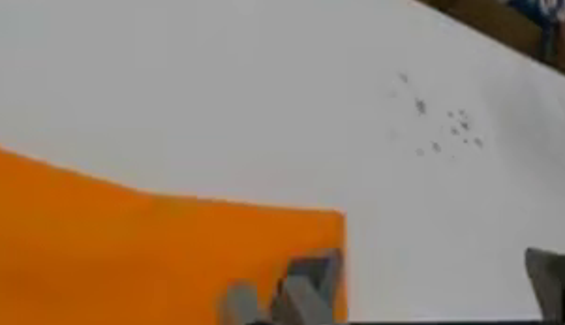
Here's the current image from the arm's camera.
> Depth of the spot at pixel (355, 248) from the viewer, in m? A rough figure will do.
The spot at pixel (355, 248) sits about 0.43 metres away.
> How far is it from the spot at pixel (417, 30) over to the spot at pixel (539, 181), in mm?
It comes to 197 millimetres.
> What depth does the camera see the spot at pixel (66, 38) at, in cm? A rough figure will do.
The spot at pixel (66, 38) sits about 40 centimetres away.
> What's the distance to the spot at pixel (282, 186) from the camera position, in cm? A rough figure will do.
Looks like 42 centimetres.
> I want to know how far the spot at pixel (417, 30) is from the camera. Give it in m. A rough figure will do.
Somewhere near 0.61 metres.
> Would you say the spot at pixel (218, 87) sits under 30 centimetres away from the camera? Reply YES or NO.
NO
